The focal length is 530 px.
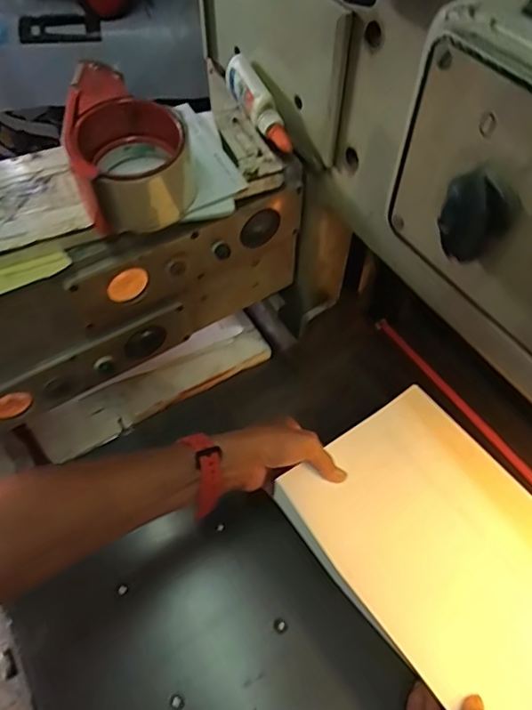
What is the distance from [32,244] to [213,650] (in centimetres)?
40.2

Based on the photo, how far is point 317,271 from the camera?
58.1 cm

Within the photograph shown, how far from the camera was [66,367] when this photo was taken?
482 mm

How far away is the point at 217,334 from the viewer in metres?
0.669

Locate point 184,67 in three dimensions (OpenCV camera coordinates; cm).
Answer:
(-14.9, -52.6, 96.4)

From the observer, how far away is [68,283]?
41.9 cm

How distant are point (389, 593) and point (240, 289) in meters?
0.349

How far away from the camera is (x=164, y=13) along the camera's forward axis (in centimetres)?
88.6

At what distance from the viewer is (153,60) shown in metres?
0.941

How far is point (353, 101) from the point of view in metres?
0.398

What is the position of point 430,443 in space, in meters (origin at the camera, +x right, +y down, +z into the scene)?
(0.193, 0.104, 0.619)

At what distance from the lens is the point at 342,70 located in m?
0.386

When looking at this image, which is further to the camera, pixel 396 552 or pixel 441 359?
pixel 441 359

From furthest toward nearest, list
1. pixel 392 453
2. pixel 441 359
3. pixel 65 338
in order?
pixel 441 359, pixel 392 453, pixel 65 338

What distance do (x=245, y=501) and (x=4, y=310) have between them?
1.031 feet

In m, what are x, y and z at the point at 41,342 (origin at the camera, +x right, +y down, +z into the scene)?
(-0.193, -0.010, 0.454)

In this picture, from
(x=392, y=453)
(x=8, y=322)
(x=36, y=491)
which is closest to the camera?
(x=36, y=491)

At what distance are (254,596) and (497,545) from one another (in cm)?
27.4

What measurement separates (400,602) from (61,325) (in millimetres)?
417

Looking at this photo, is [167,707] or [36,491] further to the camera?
[167,707]

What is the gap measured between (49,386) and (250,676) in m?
0.332

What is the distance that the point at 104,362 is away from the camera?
508 mm
